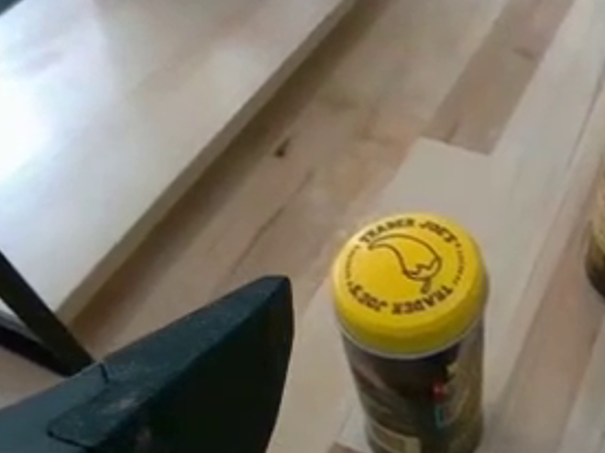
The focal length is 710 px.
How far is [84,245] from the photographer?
0.342 metres

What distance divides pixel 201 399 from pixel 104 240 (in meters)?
0.272

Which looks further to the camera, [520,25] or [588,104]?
[520,25]

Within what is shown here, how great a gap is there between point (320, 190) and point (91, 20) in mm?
187

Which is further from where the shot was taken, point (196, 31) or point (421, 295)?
point (196, 31)

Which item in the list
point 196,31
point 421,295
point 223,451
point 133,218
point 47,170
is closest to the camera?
point 223,451

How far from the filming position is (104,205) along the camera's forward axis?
0.358 meters

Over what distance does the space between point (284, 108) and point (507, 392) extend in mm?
231

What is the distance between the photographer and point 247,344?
3.64 inches

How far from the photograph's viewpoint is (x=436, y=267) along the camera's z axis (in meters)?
0.215

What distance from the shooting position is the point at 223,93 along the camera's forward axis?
0.399 meters

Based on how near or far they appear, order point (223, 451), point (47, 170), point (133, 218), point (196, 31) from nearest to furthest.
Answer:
point (223, 451) < point (133, 218) < point (47, 170) < point (196, 31)

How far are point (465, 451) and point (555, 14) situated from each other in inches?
12.92

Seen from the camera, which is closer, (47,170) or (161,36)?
(47,170)

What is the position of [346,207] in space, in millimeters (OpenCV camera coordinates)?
(25, -10, 388)

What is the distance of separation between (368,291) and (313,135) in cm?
22.7

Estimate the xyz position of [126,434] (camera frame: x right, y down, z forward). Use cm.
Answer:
(-1.5, 1.8, 6.9)

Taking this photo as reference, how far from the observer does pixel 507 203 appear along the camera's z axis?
0.370m

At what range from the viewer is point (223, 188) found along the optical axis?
16.32 inches

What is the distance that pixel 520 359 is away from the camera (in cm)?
31.1

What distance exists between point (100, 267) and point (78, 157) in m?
0.075

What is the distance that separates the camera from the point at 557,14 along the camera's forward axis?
0.474 meters

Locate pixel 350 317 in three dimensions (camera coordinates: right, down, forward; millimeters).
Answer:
(15, 27, 216)
